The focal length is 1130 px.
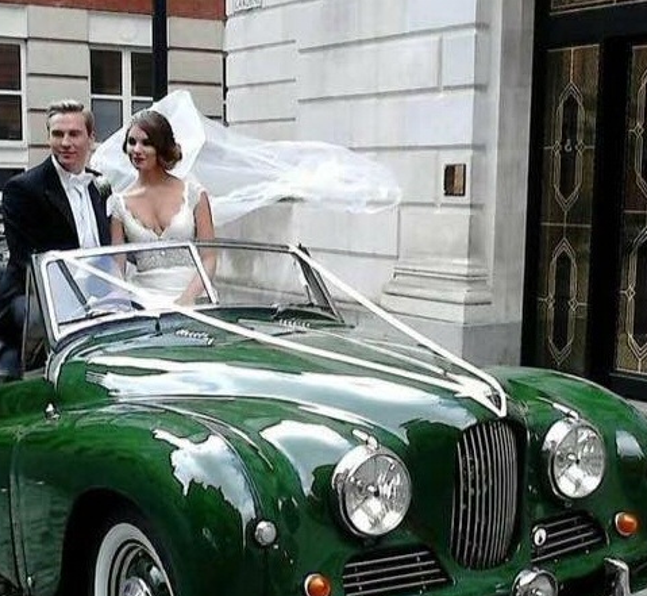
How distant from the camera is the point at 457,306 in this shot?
9416mm

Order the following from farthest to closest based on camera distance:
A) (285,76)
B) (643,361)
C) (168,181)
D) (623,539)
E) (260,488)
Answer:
(285,76) > (643,361) > (168,181) > (623,539) > (260,488)

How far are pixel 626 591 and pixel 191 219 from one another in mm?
2968

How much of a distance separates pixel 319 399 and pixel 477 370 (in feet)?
2.01

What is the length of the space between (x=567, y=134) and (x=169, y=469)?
6.89 metres

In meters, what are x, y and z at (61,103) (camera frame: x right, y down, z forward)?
(-1.28, -0.95, 5.50)

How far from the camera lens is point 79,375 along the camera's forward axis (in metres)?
4.22

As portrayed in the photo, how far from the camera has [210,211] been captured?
578cm

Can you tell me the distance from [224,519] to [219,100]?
22.6 metres

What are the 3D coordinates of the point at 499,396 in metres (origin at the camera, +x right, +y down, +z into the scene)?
(0.56, 0.31, 3.57)

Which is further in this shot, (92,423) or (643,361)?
(643,361)

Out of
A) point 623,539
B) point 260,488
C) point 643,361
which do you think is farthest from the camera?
point 643,361

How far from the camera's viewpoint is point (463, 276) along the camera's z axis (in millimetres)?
9493

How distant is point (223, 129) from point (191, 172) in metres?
0.60

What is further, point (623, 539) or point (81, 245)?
point (81, 245)

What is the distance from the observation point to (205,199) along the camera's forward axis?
573cm

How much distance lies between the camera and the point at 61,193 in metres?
5.42

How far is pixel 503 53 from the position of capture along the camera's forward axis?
31.0 feet

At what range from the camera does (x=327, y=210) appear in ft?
36.6

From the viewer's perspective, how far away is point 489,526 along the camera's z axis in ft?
11.2

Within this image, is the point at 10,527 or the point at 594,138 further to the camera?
the point at 594,138

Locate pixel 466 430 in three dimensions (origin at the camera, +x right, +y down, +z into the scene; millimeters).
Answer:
(432, 399, 3398)

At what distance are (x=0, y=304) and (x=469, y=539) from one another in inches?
111
